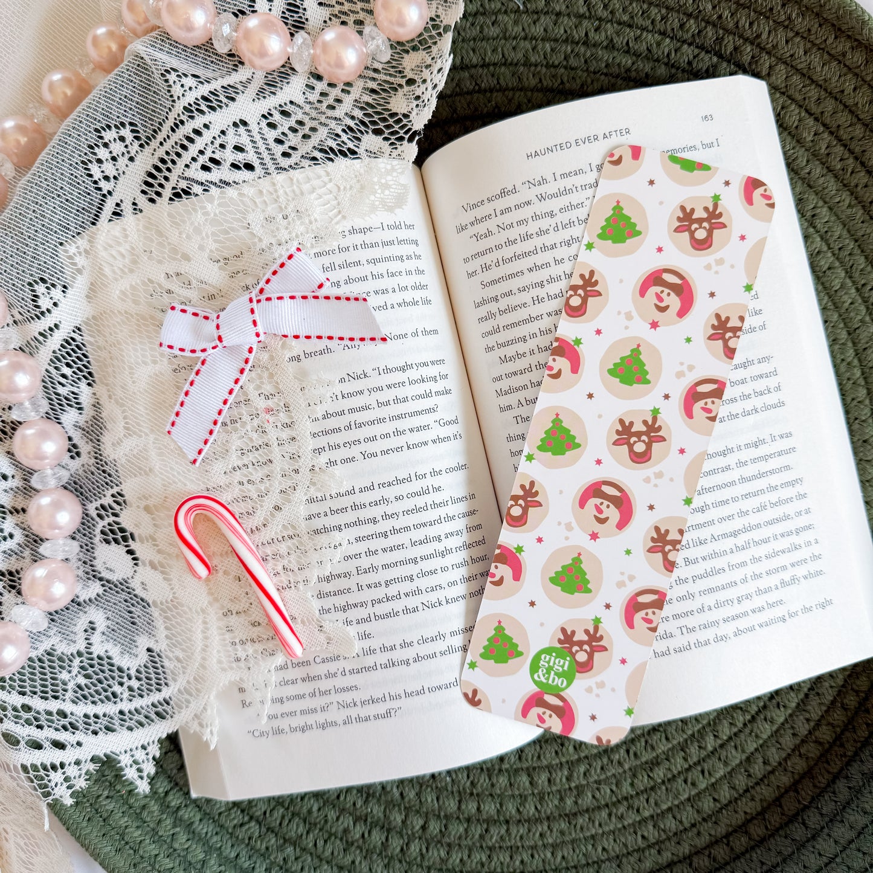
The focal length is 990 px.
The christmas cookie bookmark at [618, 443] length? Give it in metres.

0.193

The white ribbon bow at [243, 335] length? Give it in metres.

0.075

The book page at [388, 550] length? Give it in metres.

0.200

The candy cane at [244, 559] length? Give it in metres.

0.061

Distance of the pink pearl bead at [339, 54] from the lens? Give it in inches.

12.2

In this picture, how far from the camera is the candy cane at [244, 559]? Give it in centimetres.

31.4

